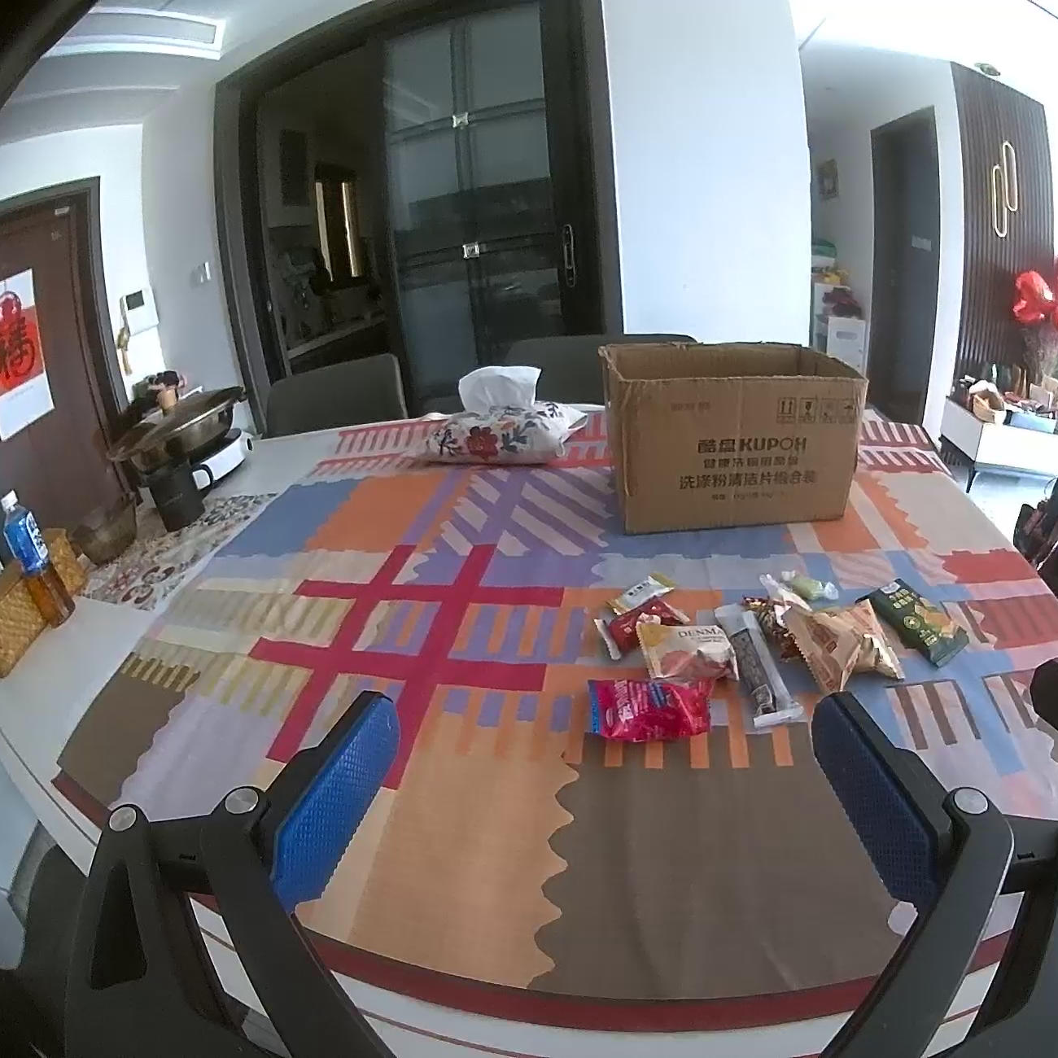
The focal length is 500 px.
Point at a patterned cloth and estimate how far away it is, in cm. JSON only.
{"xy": [536, 857], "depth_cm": 22.1}
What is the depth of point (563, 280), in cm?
145.8
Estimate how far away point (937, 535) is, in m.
0.439
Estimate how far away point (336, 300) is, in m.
2.815
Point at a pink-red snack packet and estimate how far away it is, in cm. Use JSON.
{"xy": [631, 710], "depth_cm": 27.0}
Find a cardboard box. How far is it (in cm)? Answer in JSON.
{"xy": [717, 435], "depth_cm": 41.2}
